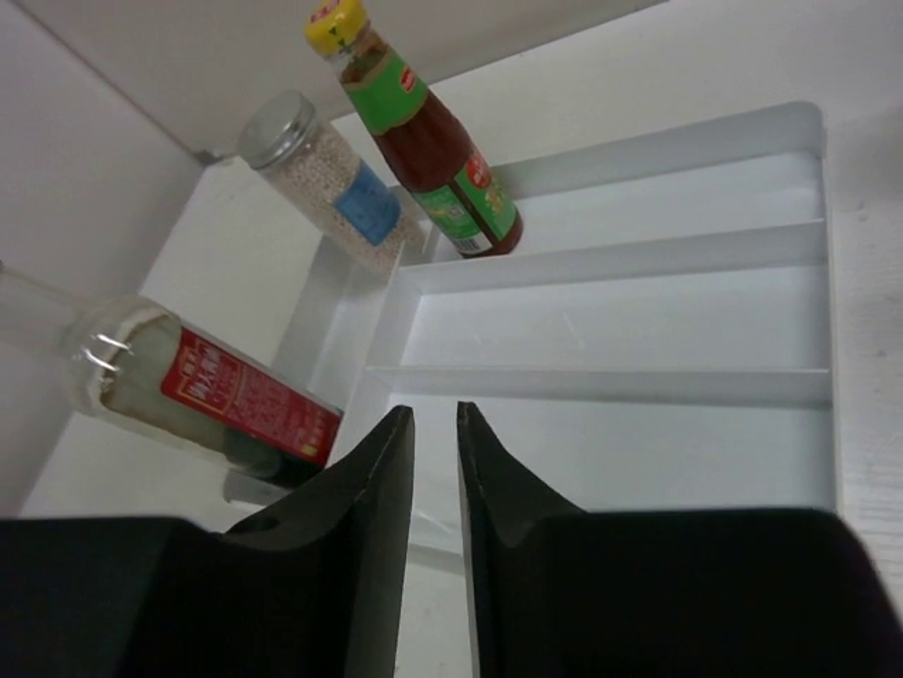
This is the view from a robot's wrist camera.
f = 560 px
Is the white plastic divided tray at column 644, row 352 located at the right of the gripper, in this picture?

Yes.

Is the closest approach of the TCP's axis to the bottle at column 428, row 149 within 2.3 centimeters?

No.

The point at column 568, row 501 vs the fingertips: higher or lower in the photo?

The point at column 568, row 501 is lower in the photo.

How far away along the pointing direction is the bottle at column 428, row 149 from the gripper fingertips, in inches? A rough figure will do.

It's 8 inches.

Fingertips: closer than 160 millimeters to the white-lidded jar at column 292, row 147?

No.

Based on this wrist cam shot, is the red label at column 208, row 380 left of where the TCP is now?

Yes.

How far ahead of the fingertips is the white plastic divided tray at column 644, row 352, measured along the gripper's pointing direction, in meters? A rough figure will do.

0.12 meters forward.

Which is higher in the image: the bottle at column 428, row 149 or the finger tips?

In the image, the bottle at column 428, row 149 appears higher than the finger tips.

